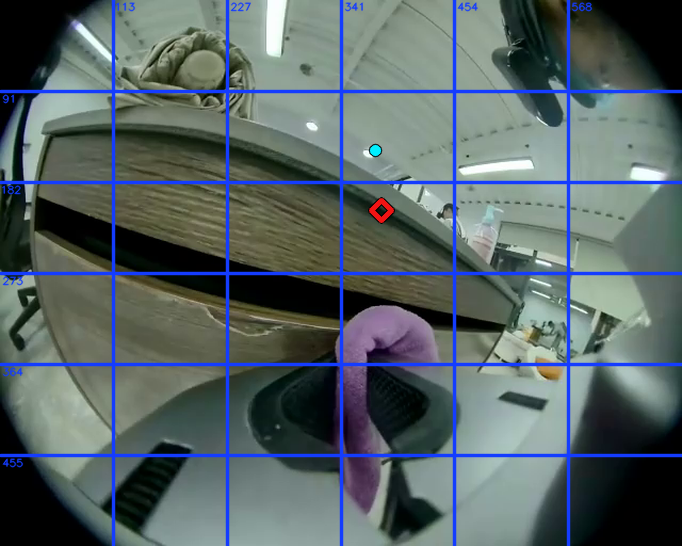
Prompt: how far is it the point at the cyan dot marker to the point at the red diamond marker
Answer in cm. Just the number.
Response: 334.9

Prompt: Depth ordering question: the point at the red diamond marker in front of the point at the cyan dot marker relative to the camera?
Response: yes

